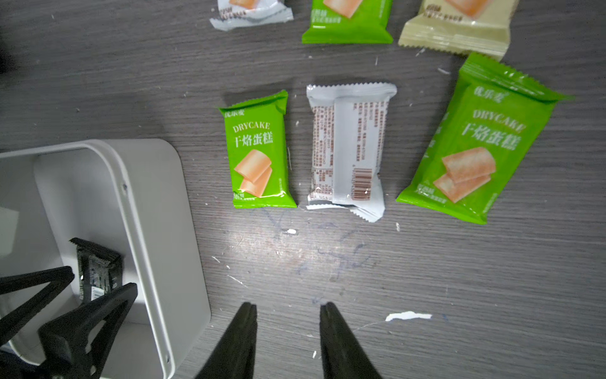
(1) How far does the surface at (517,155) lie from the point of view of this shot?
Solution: Approximately 4.7 inches.
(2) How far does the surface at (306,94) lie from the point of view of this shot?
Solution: Approximately 6.0 inches.
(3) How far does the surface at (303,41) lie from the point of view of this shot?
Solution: Approximately 5.4 inches.
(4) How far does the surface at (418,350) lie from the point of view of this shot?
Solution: Approximately 6.9 inches.
